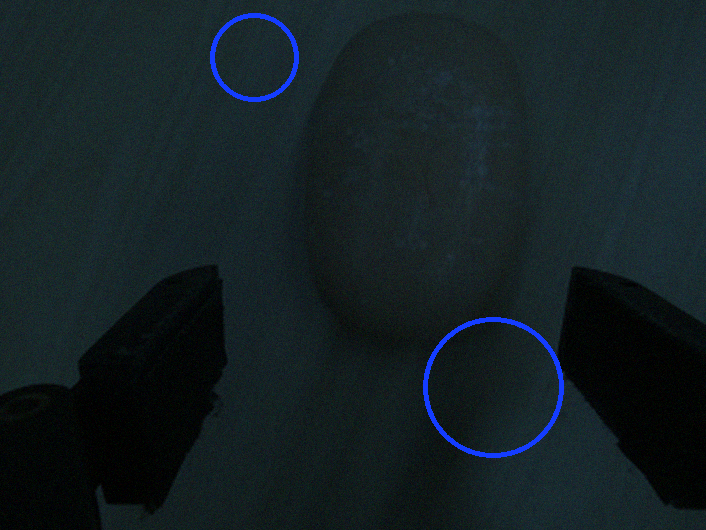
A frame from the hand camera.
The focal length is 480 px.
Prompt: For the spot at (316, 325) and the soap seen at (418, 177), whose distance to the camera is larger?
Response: The spot at (316, 325), I'd say.

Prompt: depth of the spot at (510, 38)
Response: I'd estimate 15 cm.

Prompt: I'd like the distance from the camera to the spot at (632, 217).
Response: 14 cm from the camera.

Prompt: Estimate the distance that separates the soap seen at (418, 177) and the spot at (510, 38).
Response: Somewhere around 7 cm.

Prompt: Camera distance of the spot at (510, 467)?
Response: 13 cm from the camera.

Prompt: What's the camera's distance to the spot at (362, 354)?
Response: About 14 cm from the camera.

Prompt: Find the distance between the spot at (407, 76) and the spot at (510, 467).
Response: Approximately 11 cm.

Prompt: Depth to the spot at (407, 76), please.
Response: Around 12 cm.

